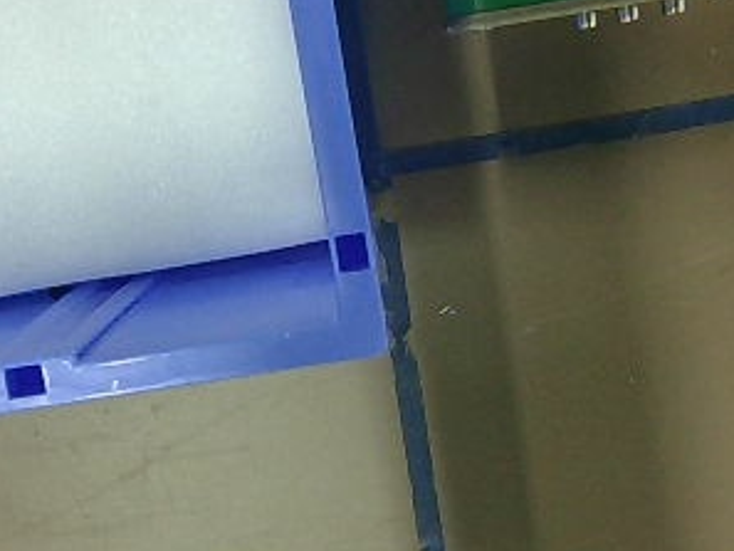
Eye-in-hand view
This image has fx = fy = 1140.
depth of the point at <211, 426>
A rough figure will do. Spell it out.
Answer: forty-six centimetres
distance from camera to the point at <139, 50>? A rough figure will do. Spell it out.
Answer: forty centimetres
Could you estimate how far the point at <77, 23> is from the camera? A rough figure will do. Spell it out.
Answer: forty centimetres
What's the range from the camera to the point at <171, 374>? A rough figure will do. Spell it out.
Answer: thirty-one centimetres
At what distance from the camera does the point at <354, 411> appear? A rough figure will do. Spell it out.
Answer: forty-six centimetres
